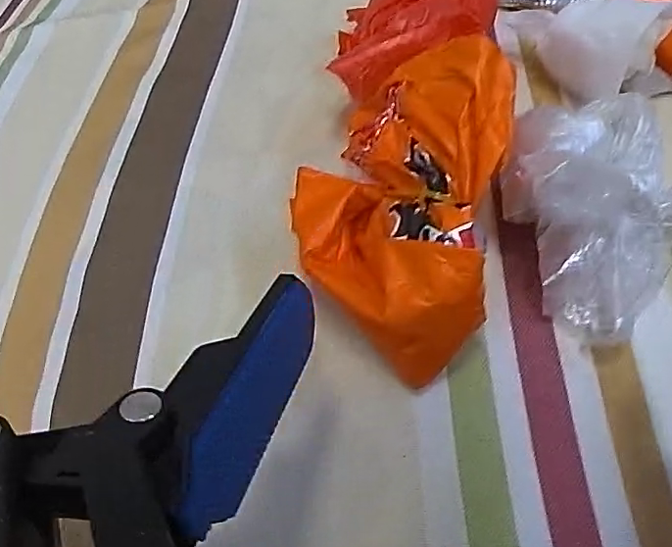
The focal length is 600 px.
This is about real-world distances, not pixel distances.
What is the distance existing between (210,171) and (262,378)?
0.140m

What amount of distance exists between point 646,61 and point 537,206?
0.085m

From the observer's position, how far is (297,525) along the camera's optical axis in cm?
15.2

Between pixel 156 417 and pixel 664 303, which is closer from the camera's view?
pixel 156 417

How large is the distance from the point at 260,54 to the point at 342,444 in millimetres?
179

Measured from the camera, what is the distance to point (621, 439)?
0.145 meters

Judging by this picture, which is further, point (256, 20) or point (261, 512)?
point (256, 20)

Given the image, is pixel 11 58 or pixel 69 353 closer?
pixel 69 353

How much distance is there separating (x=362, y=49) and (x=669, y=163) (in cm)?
11.6

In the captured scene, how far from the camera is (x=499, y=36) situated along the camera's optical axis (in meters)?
0.243

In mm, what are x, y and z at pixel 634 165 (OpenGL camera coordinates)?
(88, 30, -161)

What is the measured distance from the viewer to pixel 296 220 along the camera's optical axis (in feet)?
0.552

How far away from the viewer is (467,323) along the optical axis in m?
0.151

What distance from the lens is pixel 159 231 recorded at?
0.214 meters

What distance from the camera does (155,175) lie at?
0.756 feet

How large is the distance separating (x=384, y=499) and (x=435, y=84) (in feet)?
0.376

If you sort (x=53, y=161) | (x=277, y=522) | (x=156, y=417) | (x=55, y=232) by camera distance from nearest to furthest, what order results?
(x=156, y=417)
(x=277, y=522)
(x=55, y=232)
(x=53, y=161)

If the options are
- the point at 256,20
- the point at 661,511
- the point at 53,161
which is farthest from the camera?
the point at 256,20

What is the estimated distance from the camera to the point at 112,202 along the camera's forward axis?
0.227 meters

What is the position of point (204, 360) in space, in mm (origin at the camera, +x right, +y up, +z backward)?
(-22, -15, -99)

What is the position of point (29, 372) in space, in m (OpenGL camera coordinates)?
(-0.108, -0.039, -0.190)

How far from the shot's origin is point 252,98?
24.6 centimetres

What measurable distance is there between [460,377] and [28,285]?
159mm
